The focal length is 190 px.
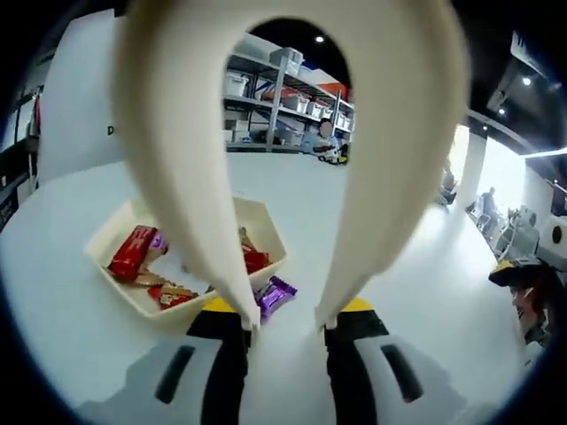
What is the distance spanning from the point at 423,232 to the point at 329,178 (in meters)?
0.397

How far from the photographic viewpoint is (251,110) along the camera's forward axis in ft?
8.214

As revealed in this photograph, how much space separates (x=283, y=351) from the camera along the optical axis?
0.105 metres

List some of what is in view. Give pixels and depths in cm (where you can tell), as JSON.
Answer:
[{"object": "purple-wrapped snack", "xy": [275, 296], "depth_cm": 14.0}, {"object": "white tabletop", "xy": [416, 292], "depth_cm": 16.9}, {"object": "container", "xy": [106, 242]}]

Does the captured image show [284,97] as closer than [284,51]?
No

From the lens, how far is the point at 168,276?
11.4cm

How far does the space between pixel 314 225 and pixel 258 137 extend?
2743 millimetres

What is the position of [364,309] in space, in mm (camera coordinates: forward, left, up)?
(81, -39, -49)

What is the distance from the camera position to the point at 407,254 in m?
0.248

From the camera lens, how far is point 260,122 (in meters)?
2.689

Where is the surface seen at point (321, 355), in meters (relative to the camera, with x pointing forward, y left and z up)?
(0.104, -0.024, -0.102)

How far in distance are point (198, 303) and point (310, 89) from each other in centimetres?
338.5

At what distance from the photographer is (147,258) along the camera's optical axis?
12.6cm

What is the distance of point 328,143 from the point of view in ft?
7.197

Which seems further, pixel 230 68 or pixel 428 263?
pixel 230 68

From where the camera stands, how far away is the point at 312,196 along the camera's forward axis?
43.1 centimetres

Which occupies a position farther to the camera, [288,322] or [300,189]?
[300,189]

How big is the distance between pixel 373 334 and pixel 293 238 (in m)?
0.193
